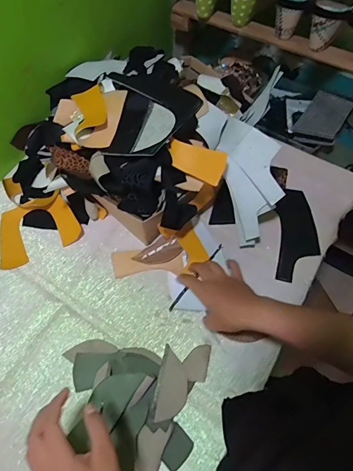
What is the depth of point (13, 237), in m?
0.65
